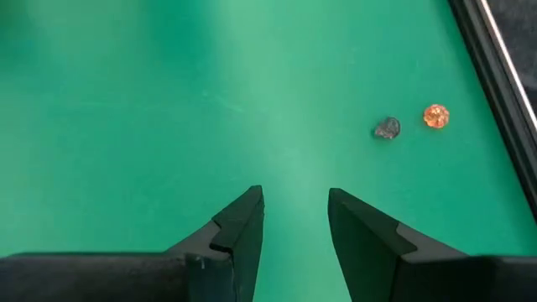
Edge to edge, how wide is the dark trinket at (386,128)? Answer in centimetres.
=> Roughly 2.5 cm.
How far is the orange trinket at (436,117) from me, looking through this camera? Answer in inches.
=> It's about 11.1 in away.
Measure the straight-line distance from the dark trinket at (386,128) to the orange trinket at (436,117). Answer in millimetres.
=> Just about 59 mm.
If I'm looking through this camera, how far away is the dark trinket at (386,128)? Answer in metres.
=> About 0.272 m from the camera.
